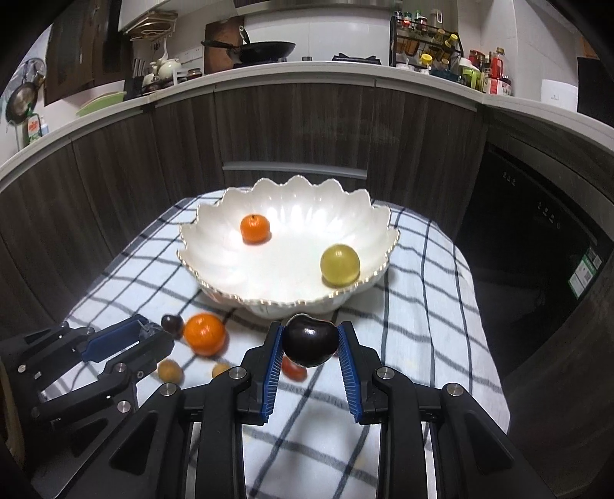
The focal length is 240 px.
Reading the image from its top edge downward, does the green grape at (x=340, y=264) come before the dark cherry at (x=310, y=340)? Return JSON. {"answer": "yes"}
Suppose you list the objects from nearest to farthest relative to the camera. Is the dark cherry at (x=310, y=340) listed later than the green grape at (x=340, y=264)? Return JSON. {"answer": "no"}
